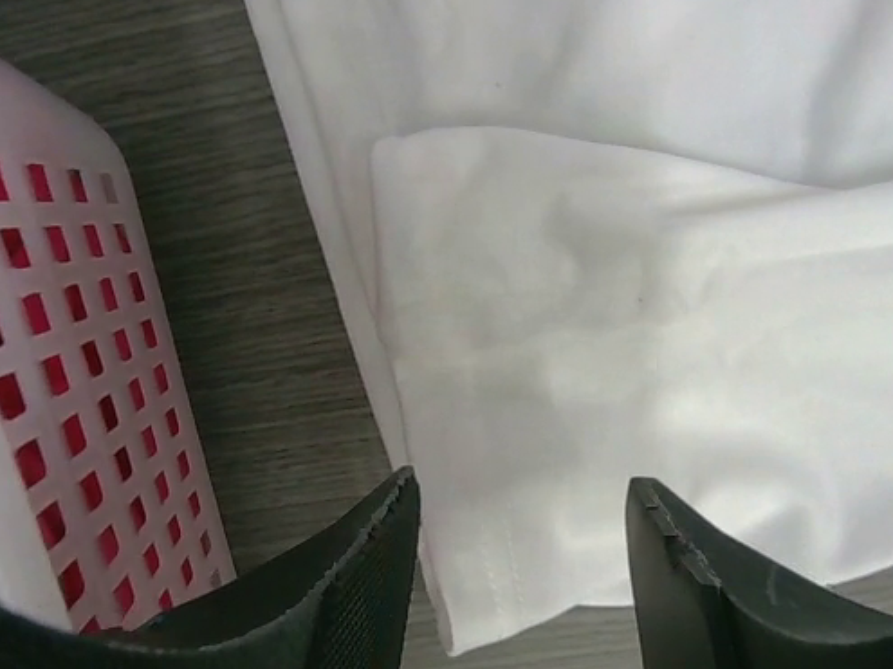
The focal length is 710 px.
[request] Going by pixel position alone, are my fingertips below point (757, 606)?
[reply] No.
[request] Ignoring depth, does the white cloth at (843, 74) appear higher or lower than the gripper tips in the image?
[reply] The white cloth at (843, 74) is higher in the image.
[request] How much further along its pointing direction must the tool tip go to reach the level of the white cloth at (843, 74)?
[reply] 84mm or so.
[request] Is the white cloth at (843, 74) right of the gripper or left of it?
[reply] Going by the photo, right.
